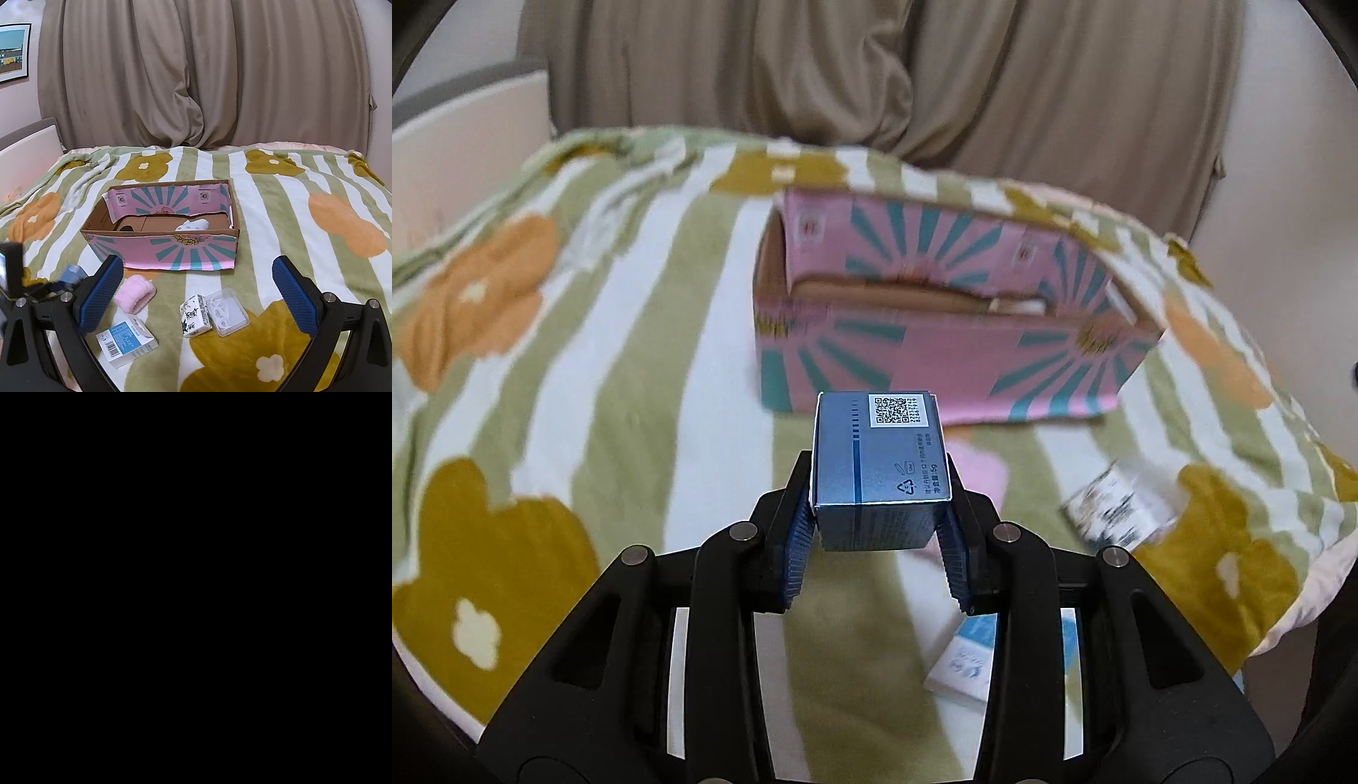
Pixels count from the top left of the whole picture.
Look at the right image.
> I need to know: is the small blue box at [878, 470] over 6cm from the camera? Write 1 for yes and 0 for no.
1
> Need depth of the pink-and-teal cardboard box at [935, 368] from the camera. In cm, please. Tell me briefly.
Estimated at 24.8cm.
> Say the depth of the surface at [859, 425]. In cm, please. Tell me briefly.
About 10.8cm from the camera.
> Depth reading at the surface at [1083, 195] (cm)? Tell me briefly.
89.8cm.
